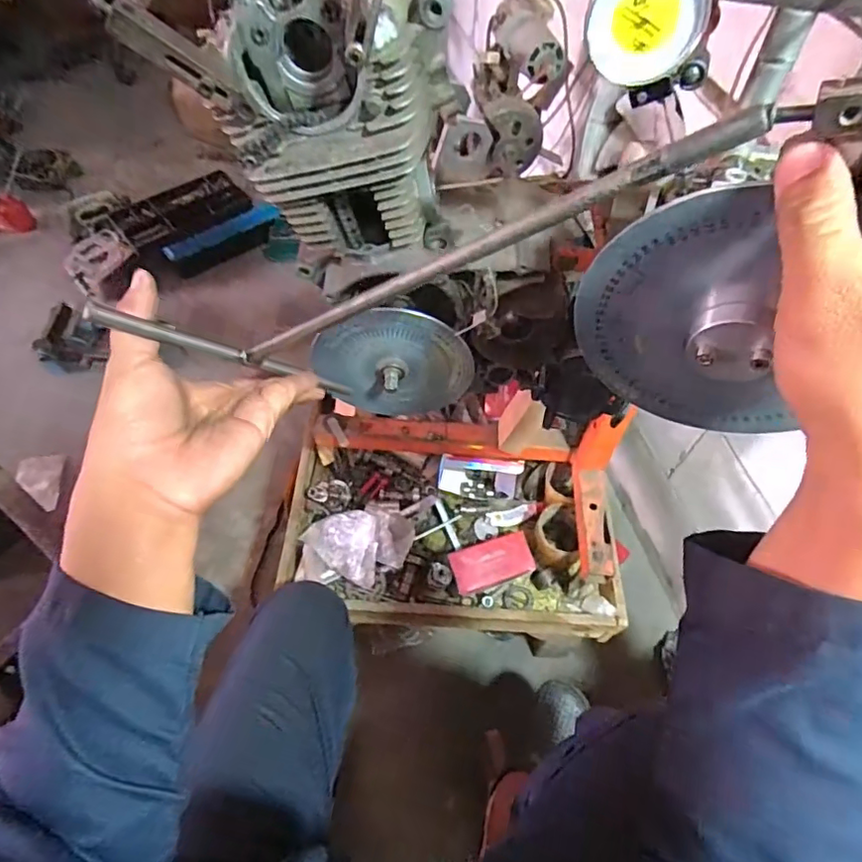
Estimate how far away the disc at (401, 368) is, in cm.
52.7
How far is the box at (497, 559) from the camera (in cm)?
85.4
